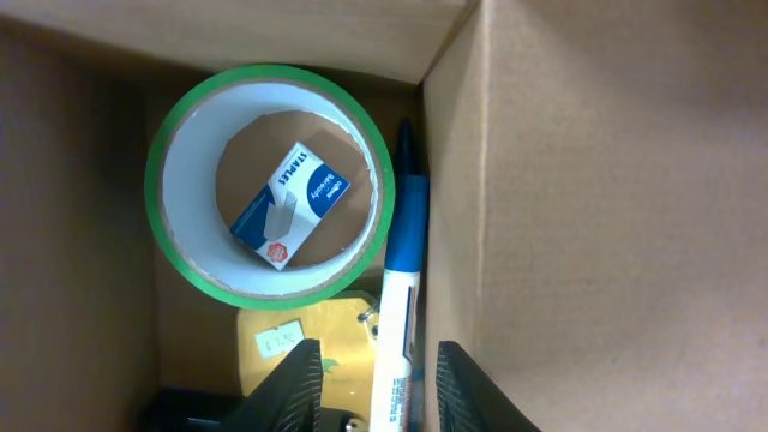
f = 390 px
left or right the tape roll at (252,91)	Left.
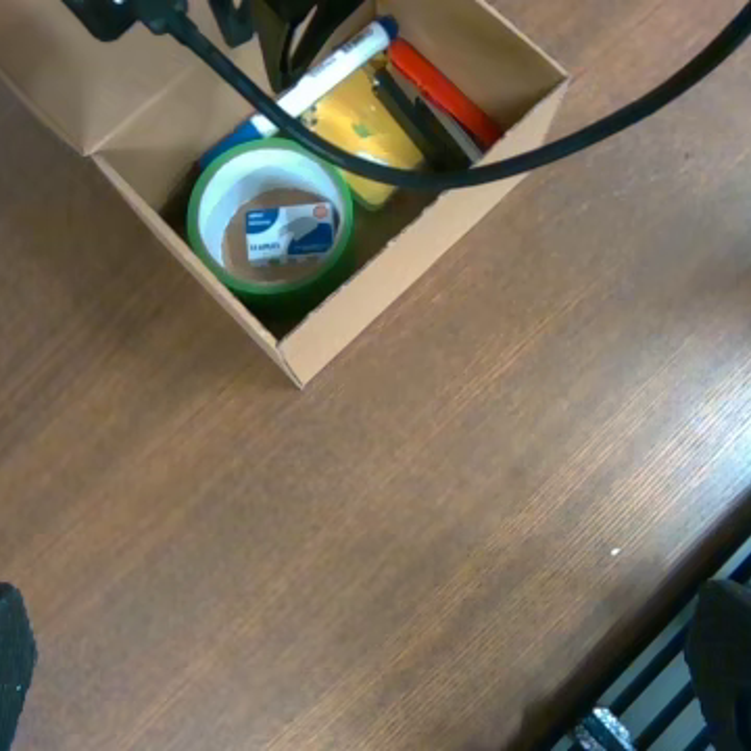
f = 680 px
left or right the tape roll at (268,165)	Left.
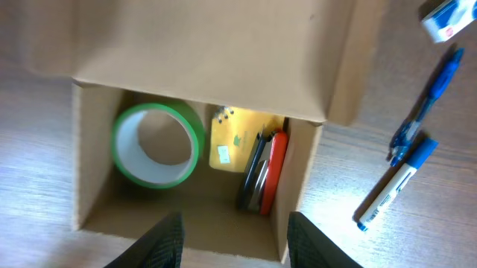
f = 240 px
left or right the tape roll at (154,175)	Left.
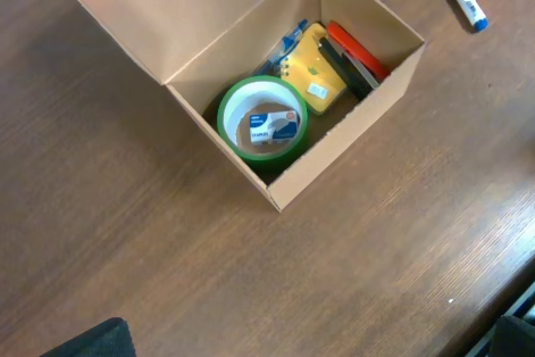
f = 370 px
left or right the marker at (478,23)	Right.
